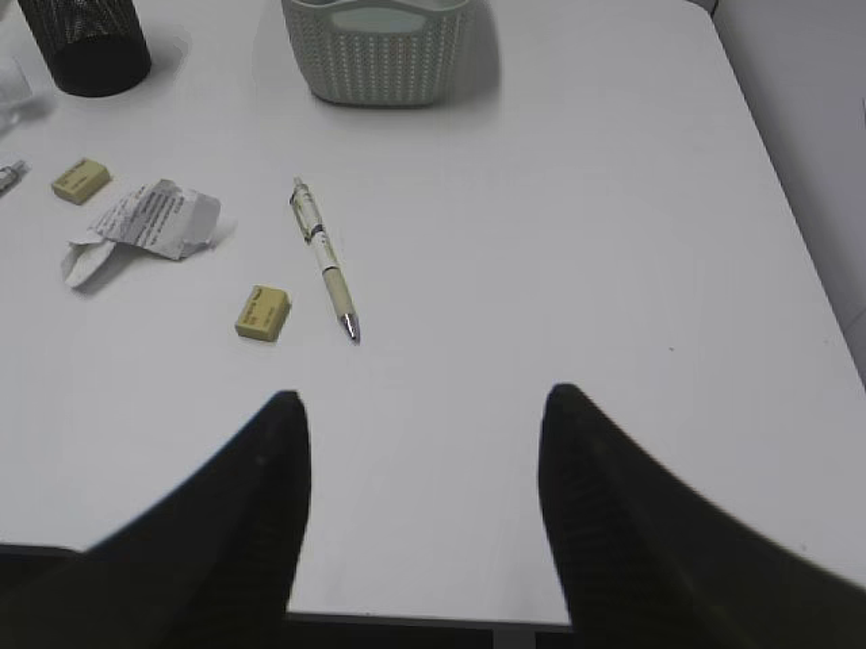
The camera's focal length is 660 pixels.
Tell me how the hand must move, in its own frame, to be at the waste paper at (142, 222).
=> 17.4cm to the left; 5.6cm down; 30.6cm forward
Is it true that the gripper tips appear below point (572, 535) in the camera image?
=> No
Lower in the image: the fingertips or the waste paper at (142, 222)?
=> The fingertips
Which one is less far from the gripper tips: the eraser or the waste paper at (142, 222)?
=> The eraser
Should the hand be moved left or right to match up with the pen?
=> Left
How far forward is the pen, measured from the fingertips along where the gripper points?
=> Roughly 30.7cm
